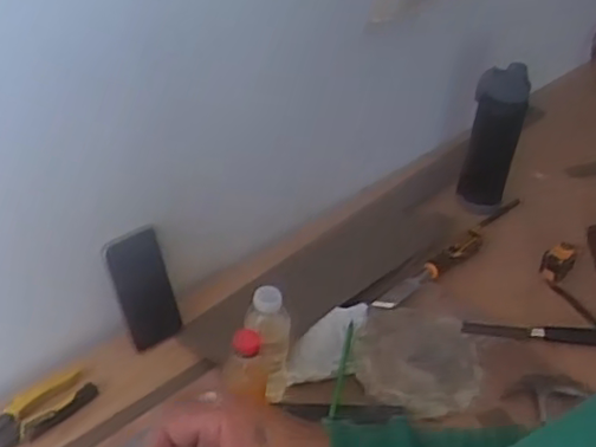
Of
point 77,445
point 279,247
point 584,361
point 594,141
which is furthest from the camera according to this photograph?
point 594,141

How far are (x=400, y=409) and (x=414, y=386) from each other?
1.70 inches

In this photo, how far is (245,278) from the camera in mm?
1184

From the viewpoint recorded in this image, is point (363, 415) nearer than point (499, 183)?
Yes

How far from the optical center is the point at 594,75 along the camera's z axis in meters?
1.608

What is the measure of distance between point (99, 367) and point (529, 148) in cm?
88.1

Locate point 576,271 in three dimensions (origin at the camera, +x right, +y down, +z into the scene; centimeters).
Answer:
(44.6, 7.7, 122.5)

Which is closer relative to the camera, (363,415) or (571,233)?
(363,415)

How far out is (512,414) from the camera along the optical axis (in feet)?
3.330

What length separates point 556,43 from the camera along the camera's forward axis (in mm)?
1692

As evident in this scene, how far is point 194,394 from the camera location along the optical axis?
101.3 cm

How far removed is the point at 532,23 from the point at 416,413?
3.137ft

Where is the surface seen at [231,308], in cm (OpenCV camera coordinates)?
(-9.8, 12.4, 111.7)

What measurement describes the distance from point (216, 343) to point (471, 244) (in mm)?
449

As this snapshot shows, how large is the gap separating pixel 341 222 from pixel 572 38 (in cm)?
83.9

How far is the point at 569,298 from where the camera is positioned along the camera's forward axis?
121.1cm

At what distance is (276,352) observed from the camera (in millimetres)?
935

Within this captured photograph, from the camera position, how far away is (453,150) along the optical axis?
1440mm

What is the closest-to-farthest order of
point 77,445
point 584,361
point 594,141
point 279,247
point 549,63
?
point 77,445
point 584,361
point 279,247
point 594,141
point 549,63

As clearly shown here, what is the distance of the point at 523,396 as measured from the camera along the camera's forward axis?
3.409 feet

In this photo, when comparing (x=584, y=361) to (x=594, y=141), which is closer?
(x=584, y=361)

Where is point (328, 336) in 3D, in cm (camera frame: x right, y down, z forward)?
(4.1, 15.4, 104.4)

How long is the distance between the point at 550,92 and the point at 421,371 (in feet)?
2.521
